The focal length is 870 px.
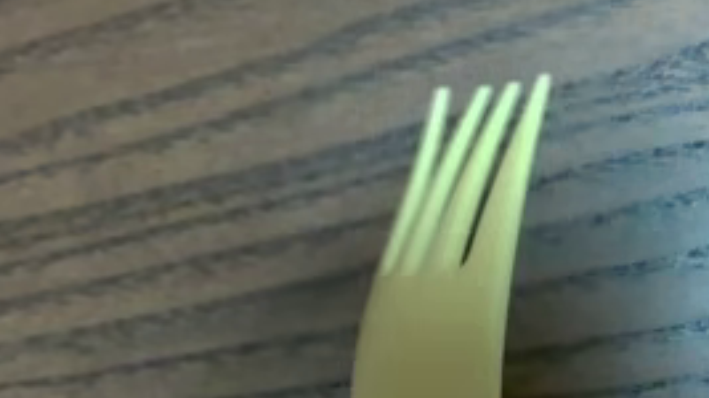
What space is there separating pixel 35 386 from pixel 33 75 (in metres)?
0.04

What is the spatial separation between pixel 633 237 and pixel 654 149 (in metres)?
0.01

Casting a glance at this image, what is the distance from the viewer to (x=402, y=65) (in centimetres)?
11.0

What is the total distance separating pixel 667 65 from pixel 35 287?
0.281ft

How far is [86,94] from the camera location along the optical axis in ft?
0.39

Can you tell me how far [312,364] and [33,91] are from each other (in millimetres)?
54

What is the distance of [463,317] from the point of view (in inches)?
4.00

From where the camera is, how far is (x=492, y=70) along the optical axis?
10.7 centimetres

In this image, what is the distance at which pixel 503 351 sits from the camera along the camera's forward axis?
101 mm

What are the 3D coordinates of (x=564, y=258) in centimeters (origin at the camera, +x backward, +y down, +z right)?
(-10.1, 0.7, 2.5)

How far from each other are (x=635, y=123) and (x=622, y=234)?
14mm

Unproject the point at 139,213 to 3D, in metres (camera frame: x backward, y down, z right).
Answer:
(-0.115, 0.002, -0.027)

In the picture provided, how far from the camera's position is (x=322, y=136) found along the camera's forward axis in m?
0.11

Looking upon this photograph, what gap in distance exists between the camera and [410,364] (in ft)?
0.34

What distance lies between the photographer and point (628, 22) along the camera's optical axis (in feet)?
0.34

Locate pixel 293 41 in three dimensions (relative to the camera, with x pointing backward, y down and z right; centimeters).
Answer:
(-11.4, -2.1, -0.8)

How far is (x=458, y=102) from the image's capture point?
10.8 cm
